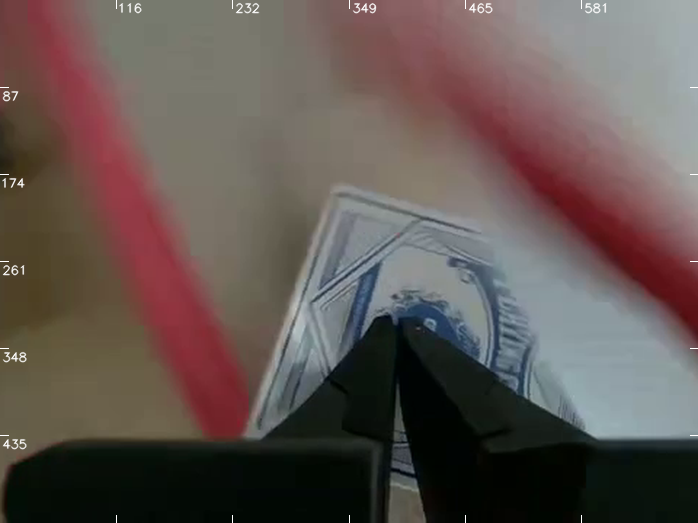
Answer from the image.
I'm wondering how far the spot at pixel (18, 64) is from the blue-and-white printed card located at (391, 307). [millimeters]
I'd say 124 mm.
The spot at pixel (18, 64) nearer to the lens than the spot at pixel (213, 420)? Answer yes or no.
No.
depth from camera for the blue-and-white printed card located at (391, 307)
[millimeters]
Estimated at 109 mm.
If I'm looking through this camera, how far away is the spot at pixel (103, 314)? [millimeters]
The depth is 113 mm.
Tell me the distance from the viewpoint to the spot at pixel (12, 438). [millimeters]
Close to 104 mm.
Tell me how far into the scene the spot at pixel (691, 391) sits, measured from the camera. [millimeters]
Approximately 115 mm.
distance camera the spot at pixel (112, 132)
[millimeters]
Maybe 127 mm.
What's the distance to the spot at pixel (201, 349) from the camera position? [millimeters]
Maybe 112 mm.
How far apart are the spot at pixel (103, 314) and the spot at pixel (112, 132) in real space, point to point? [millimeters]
Somewhere around 50 mm.
